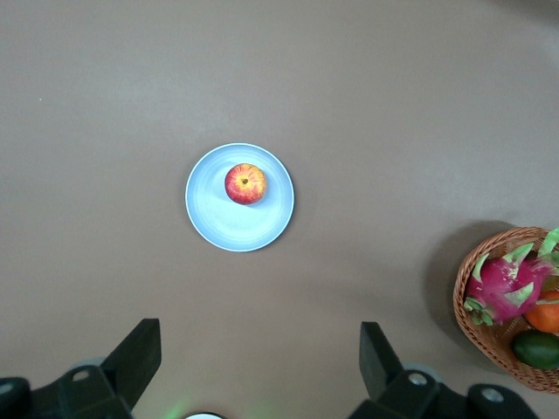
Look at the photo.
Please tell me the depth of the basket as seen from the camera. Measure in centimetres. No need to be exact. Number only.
63
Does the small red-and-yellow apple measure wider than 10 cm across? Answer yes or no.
no
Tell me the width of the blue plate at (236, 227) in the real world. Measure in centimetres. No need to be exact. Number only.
20
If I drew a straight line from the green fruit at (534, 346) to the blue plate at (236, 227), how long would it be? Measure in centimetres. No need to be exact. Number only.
58
